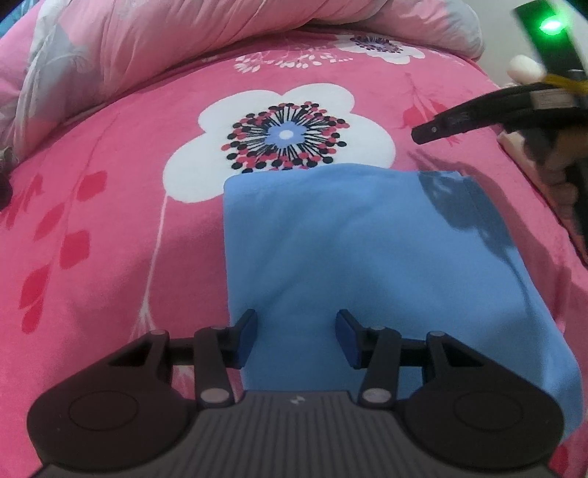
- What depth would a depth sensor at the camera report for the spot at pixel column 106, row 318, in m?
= 0.166
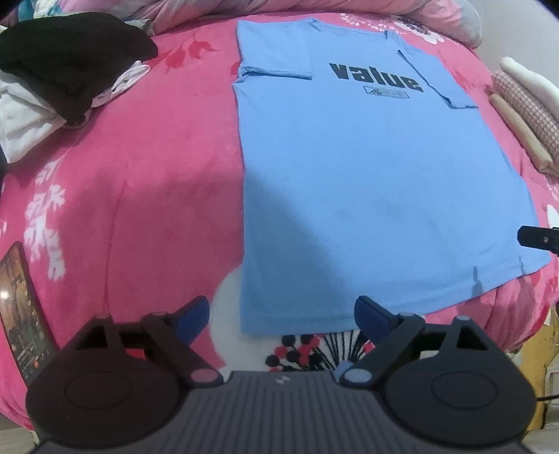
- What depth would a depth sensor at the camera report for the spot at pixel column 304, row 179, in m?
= 0.260
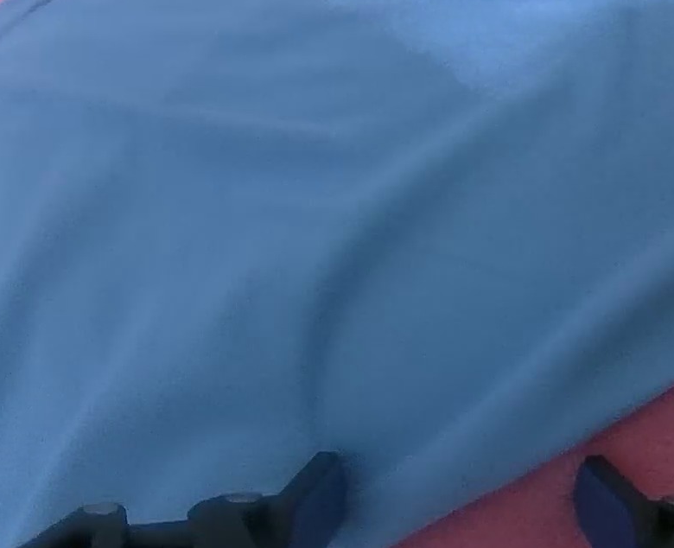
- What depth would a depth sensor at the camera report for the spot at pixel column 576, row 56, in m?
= 0.203
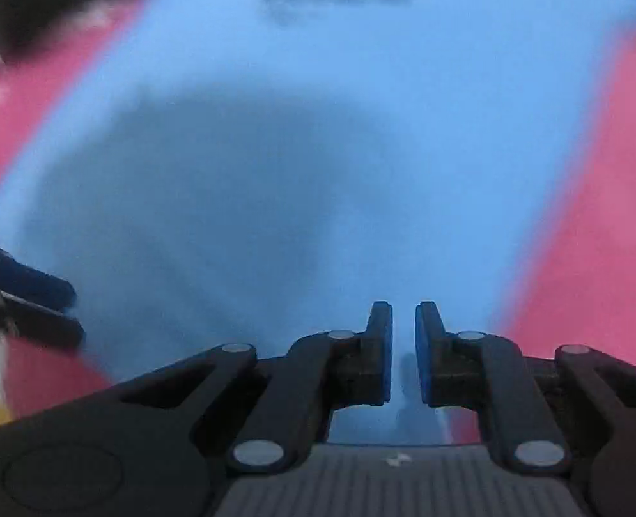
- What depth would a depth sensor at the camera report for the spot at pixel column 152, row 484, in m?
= 0.055
